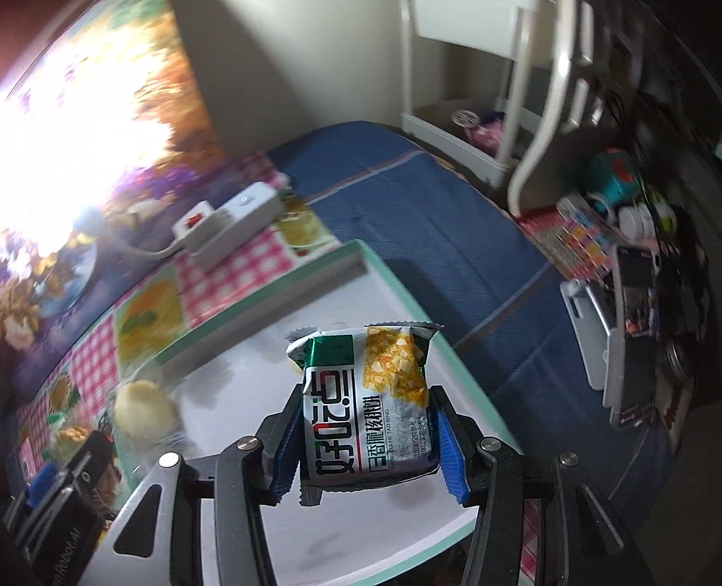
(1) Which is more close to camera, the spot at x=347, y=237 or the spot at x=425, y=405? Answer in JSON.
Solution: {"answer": "spot at x=425, y=405"}
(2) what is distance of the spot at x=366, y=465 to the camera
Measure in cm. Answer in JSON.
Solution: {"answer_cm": 8.6}
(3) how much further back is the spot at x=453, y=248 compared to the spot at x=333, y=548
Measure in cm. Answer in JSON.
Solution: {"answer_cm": 10.7}
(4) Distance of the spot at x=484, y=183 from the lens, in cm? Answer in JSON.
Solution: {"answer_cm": 35.8}
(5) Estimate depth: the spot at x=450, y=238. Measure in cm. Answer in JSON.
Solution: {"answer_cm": 26.1}
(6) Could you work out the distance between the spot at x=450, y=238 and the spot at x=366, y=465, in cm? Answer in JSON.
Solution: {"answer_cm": 23.4}
